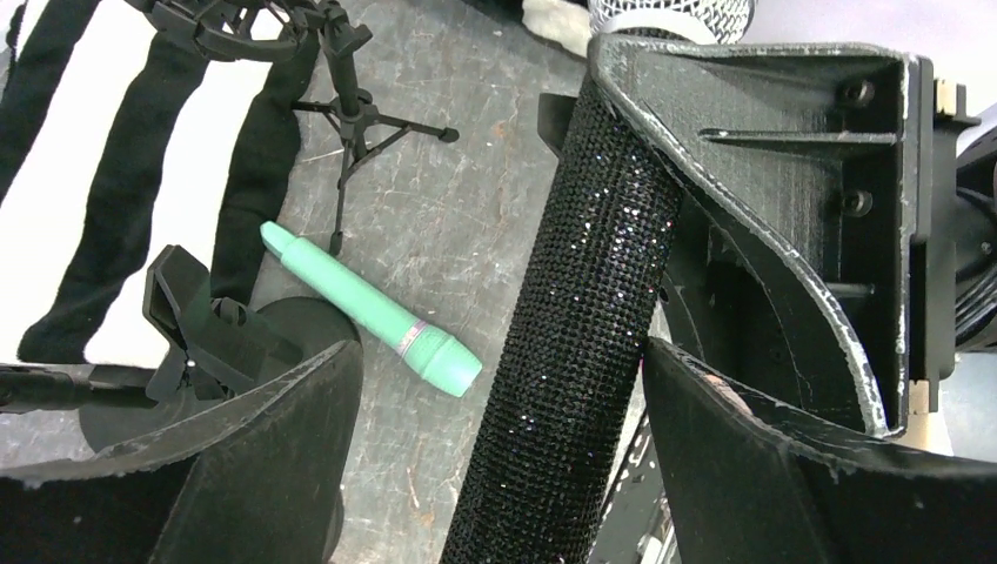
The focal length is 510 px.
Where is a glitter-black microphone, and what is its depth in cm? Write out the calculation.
Location: (555, 411)
Edge pixels: (512, 319), (640, 356)
Size in pixels = sqrt((640 - 512)**2 + (356 - 319)**2) = 133 px
True size ~ 3.6 cm
Distance from the camera = focal length * true size / size in pixels = 510 * 3.6 / 133 = 13.8 cm
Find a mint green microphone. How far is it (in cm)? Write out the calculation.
Location: (430, 349)
Edge pixels: (270, 222), (471, 383)
Size in pixels = sqrt((471 - 270)**2 + (383 - 222)**2) = 258 px
True size ~ 23.1 cm
Distance from the camera = focal length * true size / size in pixels = 510 * 23.1 / 258 = 45.7 cm
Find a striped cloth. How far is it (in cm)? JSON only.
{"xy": [151, 135], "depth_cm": 44.3}
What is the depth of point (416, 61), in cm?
54.9
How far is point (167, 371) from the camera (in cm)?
24.0
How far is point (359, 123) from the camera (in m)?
0.425
